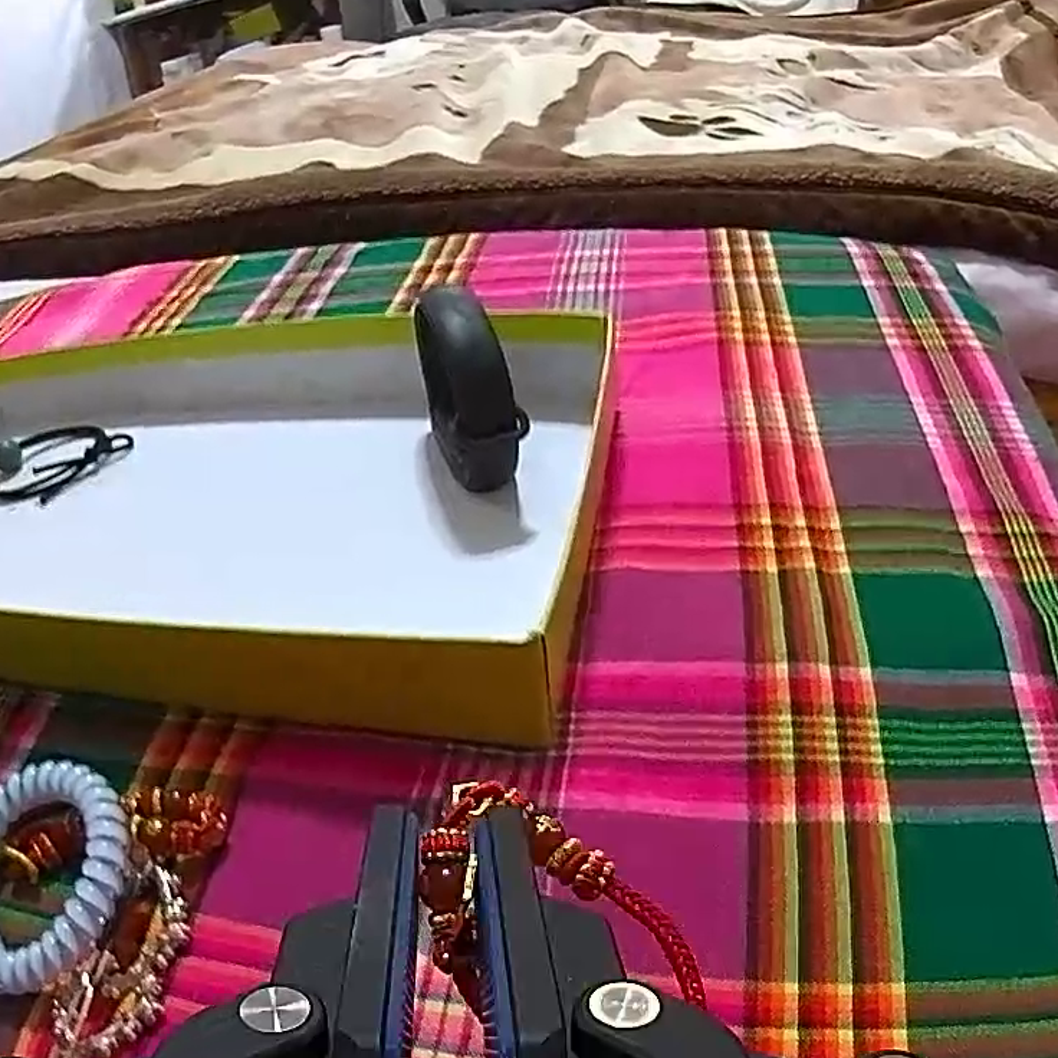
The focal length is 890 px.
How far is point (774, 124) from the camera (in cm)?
80.2
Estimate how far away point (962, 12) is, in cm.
120.5
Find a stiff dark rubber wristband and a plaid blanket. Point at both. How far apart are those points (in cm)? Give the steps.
Stiff dark rubber wristband: pixel (479, 423), depth ≈ 23.5 cm
Plaid blanket: pixel (861, 722), depth ≈ 18.1 cm
Offset in the image plane ≈ 11.2 cm
Depth offset = 23.5 − 18.1 = 5.4 cm
Straight-line distance = √(offset in the image plane² + depth offset²) = √(11.2² + 5.4²) = 12.4 cm
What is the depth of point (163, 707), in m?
0.220
